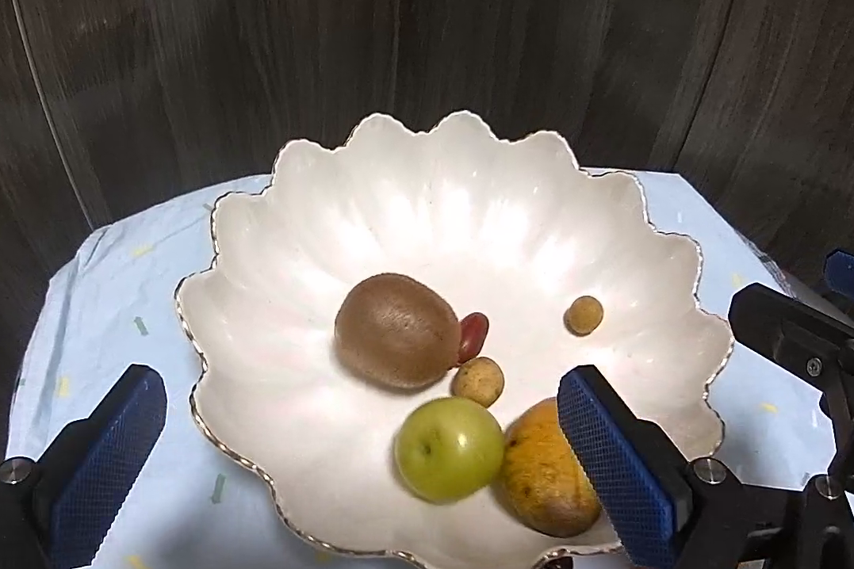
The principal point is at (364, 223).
1. Assuming the axes x forward, y left, z up, what is the location of the brown kiwi in millimetres relative to the camera?
[224, -17, -46]
2. Tell me the x, y and z of the mango as seen from the camera, in millimetres, with x forward, y left, z up.
[173, -77, -100]
3. Measured from the camera, what are the coordinates of the red grape along x forward, y left, z up? Please use millimetres.
[258, -62, -55]
4. Could you estimate the x, y, z coordinates of the green apple relative to the camera? I'd like them in millimetres, and the axes are x forward, y left, z up.
[185, -36, -90]
